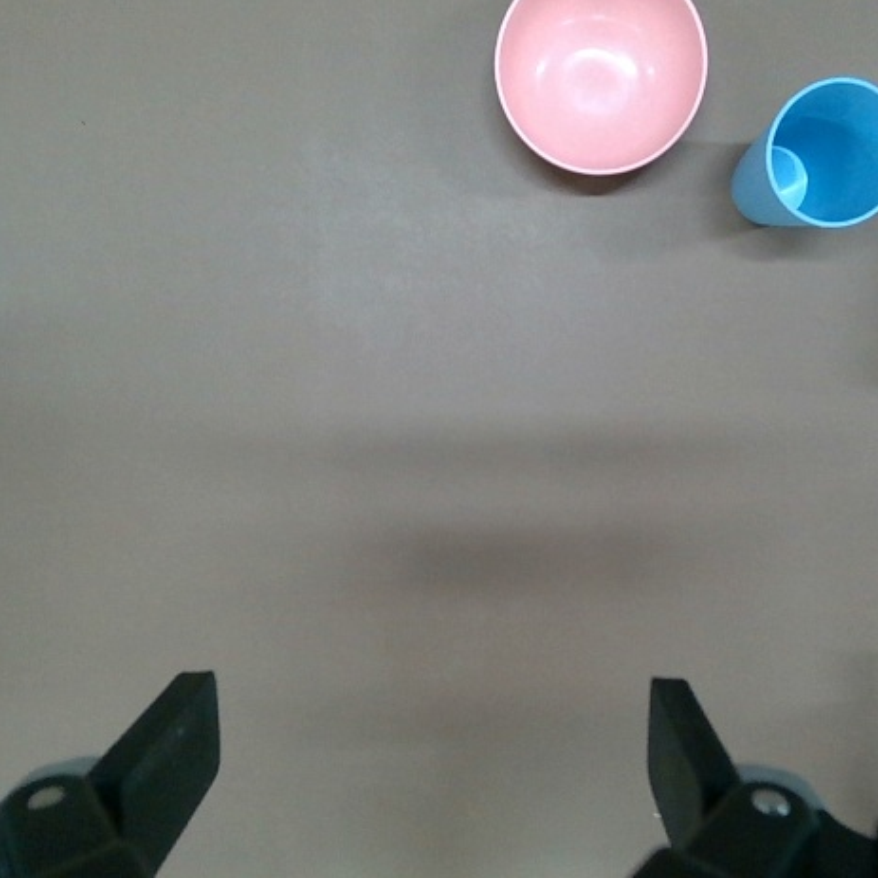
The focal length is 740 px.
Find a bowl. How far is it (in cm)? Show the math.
Pixel: (600, 44)
Endpoints: (495, 71), (706, 71)
Apparent size = 706 - 495 = 211 px
Physical size ≈ 13.4 cm
Depth = focal length × physical size / apparent size = 740 × 13.4 / 211 = 47.0 cm
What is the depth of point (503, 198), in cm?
52.4
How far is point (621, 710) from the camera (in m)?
0.583
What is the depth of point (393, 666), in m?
0.577
